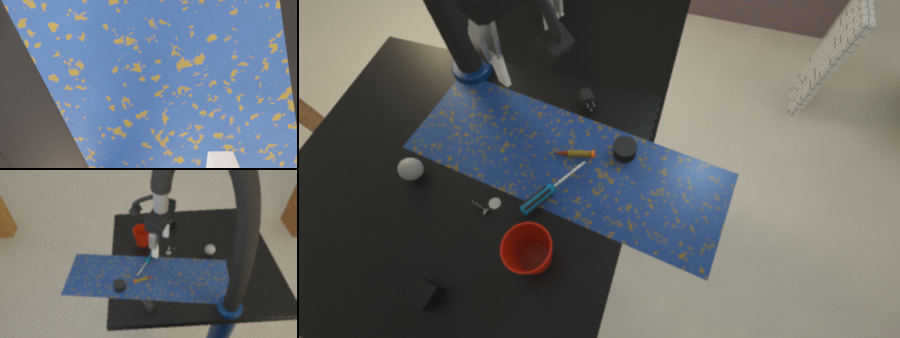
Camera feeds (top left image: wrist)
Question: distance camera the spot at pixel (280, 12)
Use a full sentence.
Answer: From where the picture was taken, the spot at pixel (280, 12) is about 0.332 m away.

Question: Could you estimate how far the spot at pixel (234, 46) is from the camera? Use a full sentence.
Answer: From the lens, the spot at pixel (234, 46) is about 0.345 m away.

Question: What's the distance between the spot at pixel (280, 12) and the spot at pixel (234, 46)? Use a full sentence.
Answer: Between the spot at pixel (280, 12) and the spot at pixel (234, 46), the distance is 0.048 m.

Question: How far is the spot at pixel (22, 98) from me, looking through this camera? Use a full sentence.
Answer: The distance between the camera and the spot at pixel (22, 98) comes out to 0.355 m.

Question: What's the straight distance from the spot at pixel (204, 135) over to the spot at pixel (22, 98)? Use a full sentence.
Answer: The estimated distance from the spot at pixel (22, 98) to the spot at pixel (204, 135) is 0.189 m.

